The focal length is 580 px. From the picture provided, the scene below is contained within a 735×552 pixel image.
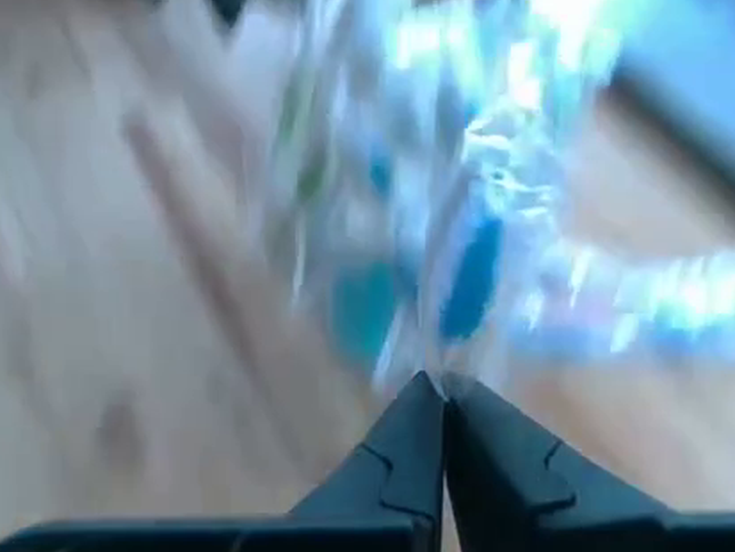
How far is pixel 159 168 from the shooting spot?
0.371 meters

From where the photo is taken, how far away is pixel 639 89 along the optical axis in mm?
511

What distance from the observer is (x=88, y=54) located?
42.2cm

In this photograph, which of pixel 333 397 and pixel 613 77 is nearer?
pixel 333 397

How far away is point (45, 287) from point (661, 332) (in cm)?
35.2

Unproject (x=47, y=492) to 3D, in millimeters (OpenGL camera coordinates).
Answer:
(-136, -92, -248)

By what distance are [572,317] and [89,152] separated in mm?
316

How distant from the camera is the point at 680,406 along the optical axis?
31.2 centimetres

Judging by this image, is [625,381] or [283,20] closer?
[625,381]

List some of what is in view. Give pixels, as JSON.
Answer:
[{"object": "wrapped brush", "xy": [481, 255]}]

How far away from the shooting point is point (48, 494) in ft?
0.811

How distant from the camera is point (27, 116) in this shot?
37.9cm

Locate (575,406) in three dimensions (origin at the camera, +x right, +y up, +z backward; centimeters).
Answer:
(11.3, -7.1, -30.6)

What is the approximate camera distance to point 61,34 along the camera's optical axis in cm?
42.9

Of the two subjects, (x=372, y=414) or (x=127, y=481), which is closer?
(x=127, y=481)

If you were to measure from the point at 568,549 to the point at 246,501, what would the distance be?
0.229 m

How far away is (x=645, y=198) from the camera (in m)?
0.423

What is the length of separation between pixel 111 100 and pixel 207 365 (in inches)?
8.45
